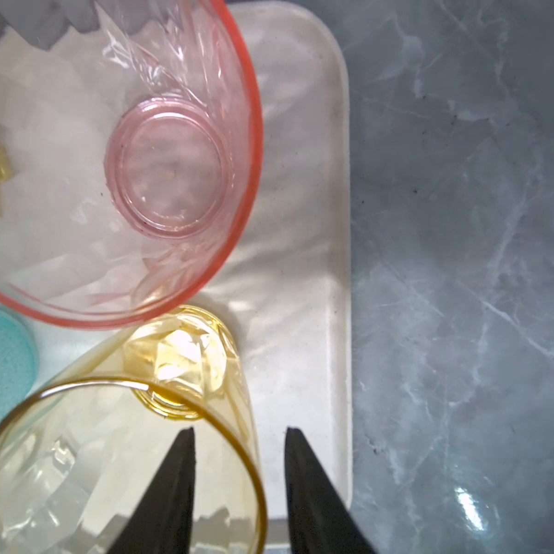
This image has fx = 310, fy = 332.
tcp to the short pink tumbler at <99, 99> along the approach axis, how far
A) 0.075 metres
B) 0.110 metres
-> B
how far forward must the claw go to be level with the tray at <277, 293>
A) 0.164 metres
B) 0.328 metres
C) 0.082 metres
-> C
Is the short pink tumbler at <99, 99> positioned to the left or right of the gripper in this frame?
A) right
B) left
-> B
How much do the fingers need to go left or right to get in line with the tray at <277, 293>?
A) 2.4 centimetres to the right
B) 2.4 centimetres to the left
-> A
